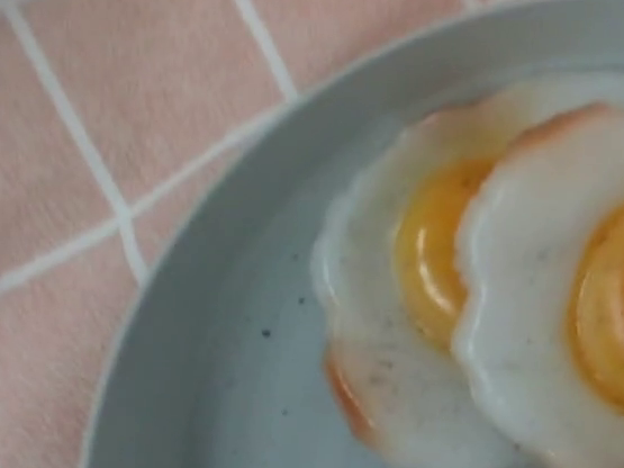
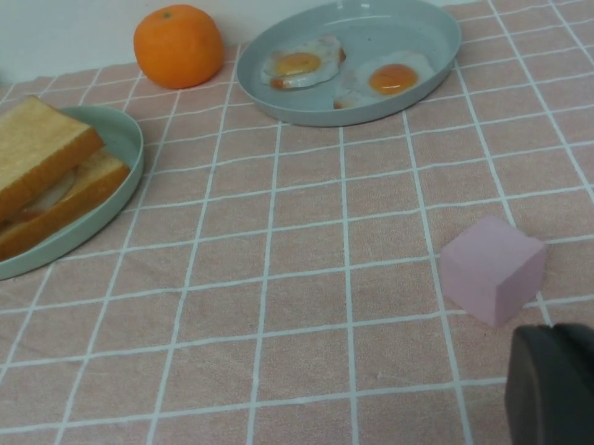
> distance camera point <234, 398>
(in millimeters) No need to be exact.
Approximately 273 mm.
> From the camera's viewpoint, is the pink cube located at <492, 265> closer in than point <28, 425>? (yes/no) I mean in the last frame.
Yes.
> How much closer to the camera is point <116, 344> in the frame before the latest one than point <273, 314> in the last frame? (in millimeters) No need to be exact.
120 mm.
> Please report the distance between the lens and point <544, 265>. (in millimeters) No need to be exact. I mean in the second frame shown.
Approximately 263 mm.
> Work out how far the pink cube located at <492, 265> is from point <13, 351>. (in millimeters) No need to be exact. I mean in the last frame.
Approximately 267 mm.
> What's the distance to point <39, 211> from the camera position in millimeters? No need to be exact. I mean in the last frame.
Approximately 387 mm.
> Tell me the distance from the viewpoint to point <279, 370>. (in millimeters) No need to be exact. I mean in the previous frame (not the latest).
Approximately 195 mm.
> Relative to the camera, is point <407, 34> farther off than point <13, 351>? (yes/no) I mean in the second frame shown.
Yes.
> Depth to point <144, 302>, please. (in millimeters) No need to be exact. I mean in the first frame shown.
Approximately 186 mm.
